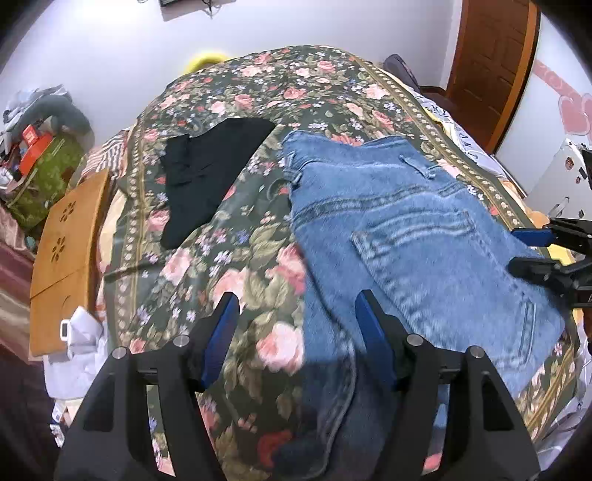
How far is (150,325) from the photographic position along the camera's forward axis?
0.232 meters

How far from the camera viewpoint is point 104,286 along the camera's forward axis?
248 millimetres

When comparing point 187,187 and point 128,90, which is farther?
point 128,90

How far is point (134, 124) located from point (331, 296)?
83.6 cm

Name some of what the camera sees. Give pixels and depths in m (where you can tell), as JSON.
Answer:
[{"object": "black garment", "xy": [211, 174], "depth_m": 0.371}, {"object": "wooden board", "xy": [67, 252]}, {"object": "green bag", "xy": [48, 174]}, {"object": "floral bedspread", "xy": [296, 85], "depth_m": 0.476}, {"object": "brown door", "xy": [492, 67]}]

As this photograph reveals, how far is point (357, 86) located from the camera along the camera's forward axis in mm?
473

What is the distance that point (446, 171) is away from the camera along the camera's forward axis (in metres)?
0.206

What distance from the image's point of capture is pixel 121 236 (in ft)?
1.007

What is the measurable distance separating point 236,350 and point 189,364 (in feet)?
0.278

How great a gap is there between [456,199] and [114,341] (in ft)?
1.495

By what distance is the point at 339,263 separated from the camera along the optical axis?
0.468 feet

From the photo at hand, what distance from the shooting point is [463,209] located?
0.166 m

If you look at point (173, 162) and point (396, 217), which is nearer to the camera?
point (396, 217)

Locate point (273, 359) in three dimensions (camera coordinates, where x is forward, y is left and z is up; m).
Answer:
(0.131, 0.015, -0.078)

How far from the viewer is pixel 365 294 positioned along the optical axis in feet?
0.359

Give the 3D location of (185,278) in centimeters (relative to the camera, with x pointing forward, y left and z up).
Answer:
(23.4, 12.6, -4.6)

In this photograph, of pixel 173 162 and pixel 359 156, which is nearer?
pixel 359 156

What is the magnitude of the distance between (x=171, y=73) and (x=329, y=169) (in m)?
1.403
